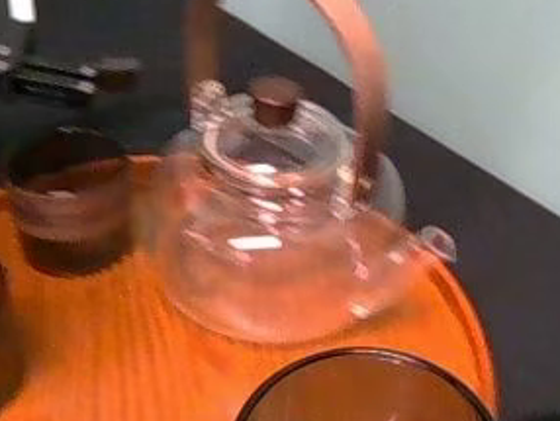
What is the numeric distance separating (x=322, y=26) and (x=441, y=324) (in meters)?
0.34

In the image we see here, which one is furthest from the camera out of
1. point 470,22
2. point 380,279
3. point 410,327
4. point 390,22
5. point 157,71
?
point 157,71

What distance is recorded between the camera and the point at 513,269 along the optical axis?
471 millimetres

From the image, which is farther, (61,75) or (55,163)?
(55,163)

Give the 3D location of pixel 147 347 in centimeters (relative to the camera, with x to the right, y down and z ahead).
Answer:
(-6.8, 7.2, 40.8)

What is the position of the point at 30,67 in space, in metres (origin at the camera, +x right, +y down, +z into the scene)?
(-0.128, -0.073, 0.409)

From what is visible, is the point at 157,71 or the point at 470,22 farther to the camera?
the point at 157,71

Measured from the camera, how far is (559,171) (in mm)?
517

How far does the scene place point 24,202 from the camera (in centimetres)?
42.0

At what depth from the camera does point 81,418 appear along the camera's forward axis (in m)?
0.37

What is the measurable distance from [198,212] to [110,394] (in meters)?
0.10

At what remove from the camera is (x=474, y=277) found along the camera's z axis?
1.521 ft

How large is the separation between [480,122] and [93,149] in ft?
0.91

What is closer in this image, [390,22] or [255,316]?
[255,316]

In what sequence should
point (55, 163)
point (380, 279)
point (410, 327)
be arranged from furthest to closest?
point (55, 163), point (410, 327), point (380, 279)

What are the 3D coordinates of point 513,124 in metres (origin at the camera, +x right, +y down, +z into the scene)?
(0.166, -0.061, 0.536)

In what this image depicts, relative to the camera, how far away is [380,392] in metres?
0.20

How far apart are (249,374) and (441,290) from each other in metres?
0.12

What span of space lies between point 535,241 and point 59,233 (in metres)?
0.29

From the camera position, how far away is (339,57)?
0.66m

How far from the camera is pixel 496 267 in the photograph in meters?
0.47

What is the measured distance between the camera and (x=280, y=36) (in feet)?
2.38

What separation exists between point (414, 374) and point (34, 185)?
325 mm
